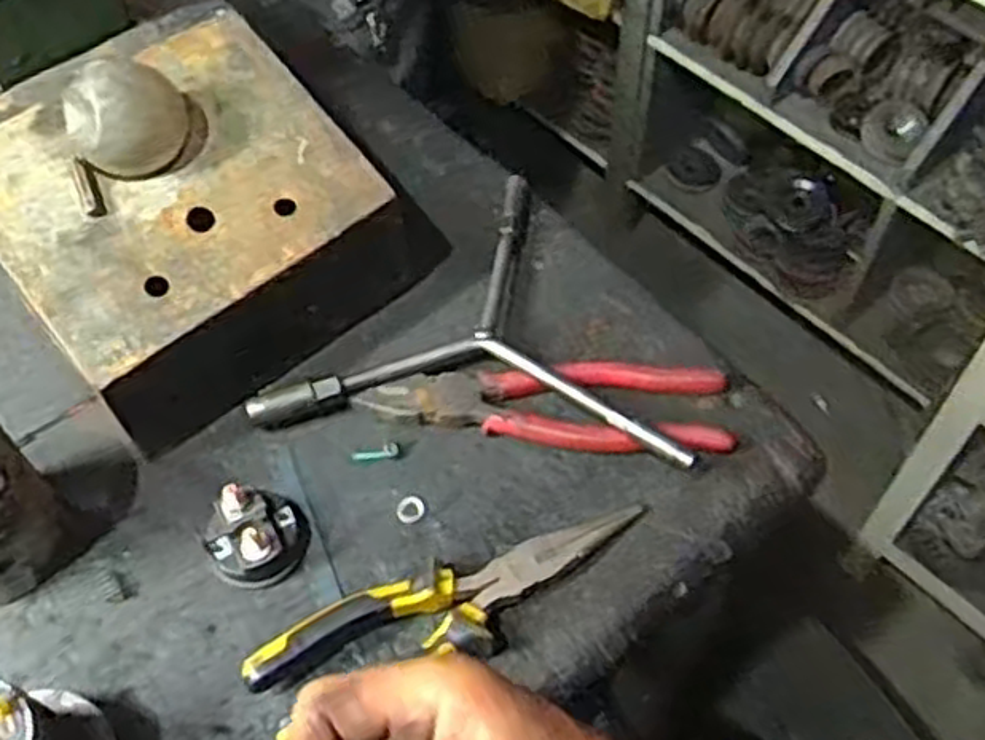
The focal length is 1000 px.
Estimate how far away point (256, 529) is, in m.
0.469
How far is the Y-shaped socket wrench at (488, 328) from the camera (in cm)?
56.6
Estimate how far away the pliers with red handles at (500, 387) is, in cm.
53.1
